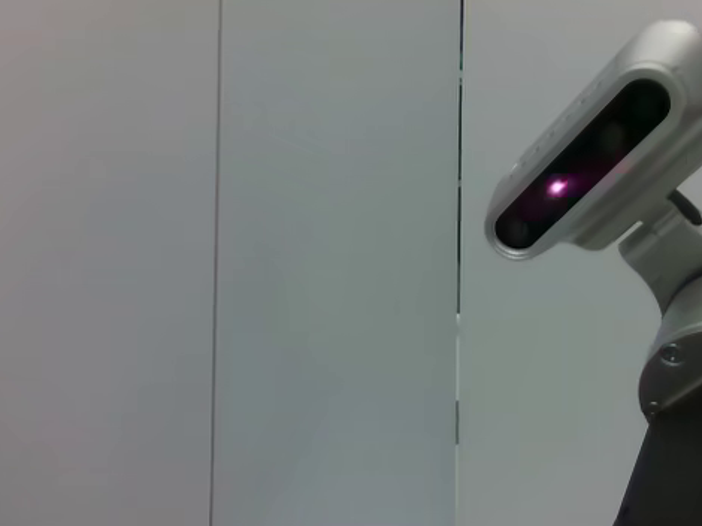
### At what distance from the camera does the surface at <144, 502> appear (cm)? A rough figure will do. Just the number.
57

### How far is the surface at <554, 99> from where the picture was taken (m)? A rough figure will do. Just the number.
0.91

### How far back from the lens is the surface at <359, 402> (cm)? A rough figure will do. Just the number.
79

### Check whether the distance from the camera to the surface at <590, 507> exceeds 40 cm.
yes

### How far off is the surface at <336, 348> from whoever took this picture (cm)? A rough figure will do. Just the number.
76

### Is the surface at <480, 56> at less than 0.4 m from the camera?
no

